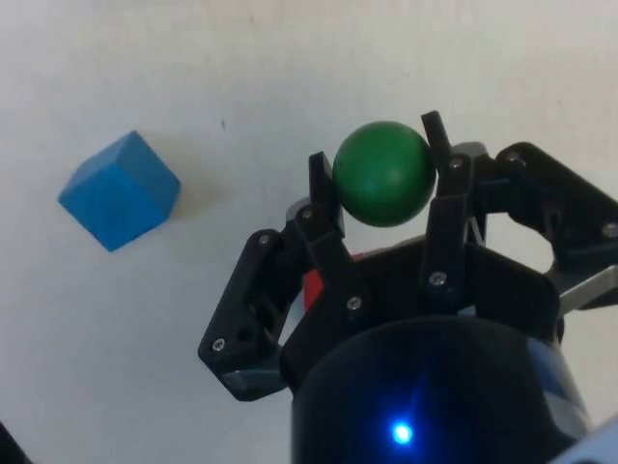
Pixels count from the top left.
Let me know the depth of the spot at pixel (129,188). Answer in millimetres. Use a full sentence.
Looking through the camera, the spot at pixel (129,188) is about 363mm away.

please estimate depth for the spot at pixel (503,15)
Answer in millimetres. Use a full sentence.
The estimated depth of the spot at pixel (503,15) from the camera is 356mm.

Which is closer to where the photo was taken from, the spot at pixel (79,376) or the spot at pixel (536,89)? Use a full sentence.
Of the spot at pixel (79,376) and the spot at pixel (536,89), the lower depth value goes to the spot at pixel (536,89).

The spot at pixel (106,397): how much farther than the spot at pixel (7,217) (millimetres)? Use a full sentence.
Depth-wise, the spot at pixel (106,397) exceeds the spot at pixel (7,217) by 110mm.

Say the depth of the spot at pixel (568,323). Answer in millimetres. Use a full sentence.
The distance between the lens and the spot at pixel (568,323) is 498mm.

